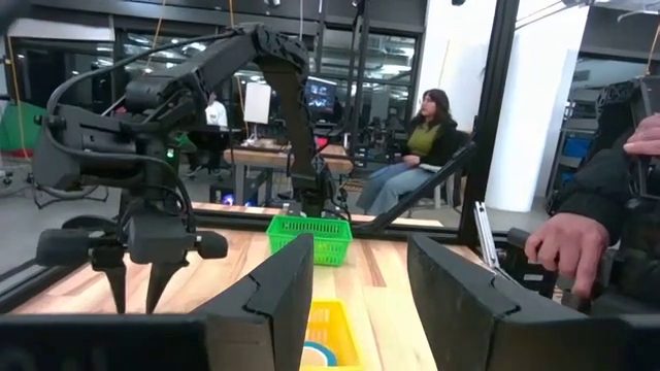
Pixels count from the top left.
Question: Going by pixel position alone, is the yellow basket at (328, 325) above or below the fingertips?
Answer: below

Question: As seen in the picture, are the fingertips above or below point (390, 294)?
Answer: above

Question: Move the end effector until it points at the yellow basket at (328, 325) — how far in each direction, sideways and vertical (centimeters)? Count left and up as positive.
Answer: [1.6, -22.8]

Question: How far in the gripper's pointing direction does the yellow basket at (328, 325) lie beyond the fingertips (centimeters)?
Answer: 21.6

